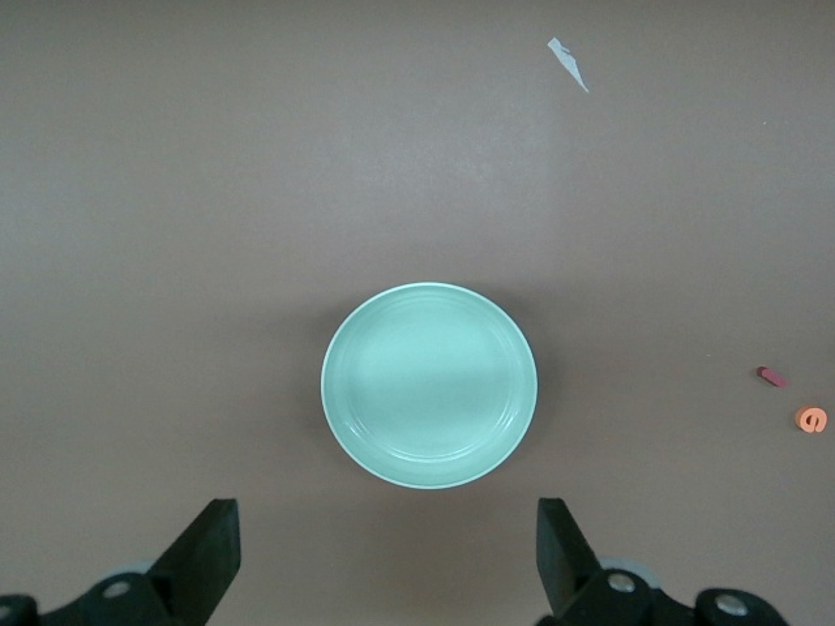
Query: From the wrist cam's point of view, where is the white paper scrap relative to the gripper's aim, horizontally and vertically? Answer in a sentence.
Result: Jog 13.1 centimetres to the right and 26.9 centimetres up.
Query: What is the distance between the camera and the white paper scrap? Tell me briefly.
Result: Estimated at 43.4 centimetres.
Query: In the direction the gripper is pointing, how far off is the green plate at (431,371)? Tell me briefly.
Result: Roughly 31.6 centimetres.
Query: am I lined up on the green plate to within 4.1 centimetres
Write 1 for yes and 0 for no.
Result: 1
